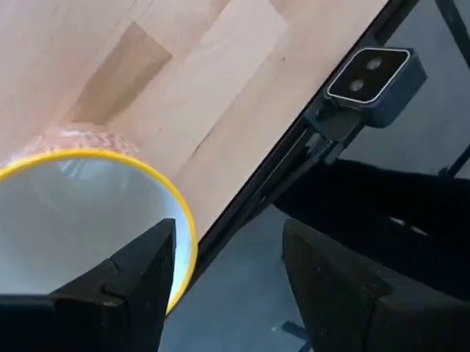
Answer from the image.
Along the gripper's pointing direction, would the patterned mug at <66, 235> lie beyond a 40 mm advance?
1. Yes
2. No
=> 1. Yes
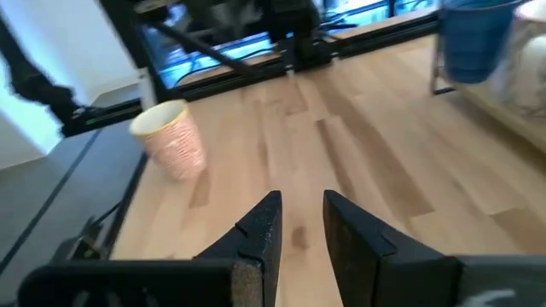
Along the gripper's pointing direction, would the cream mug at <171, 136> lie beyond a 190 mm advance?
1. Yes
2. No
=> 1. Yes
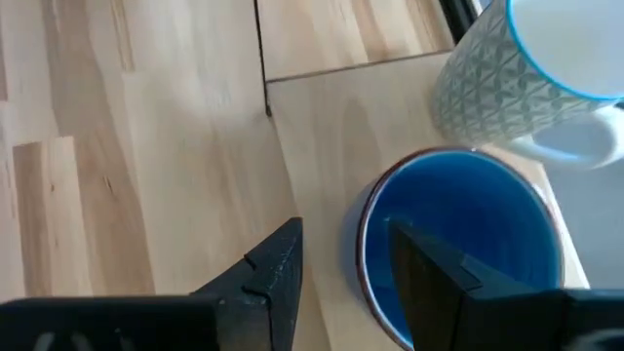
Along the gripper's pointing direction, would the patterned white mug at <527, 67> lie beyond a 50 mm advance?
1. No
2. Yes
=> 2. Yes
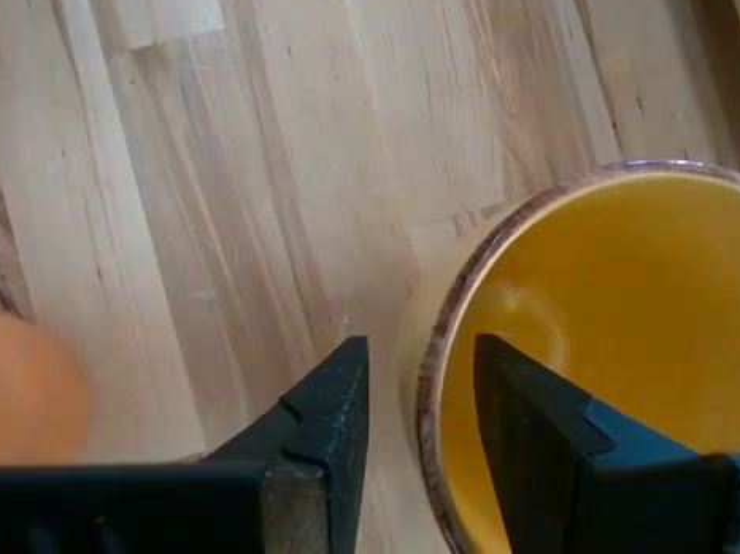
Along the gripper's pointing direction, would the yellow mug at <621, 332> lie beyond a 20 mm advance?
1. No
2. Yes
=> 2. Yes
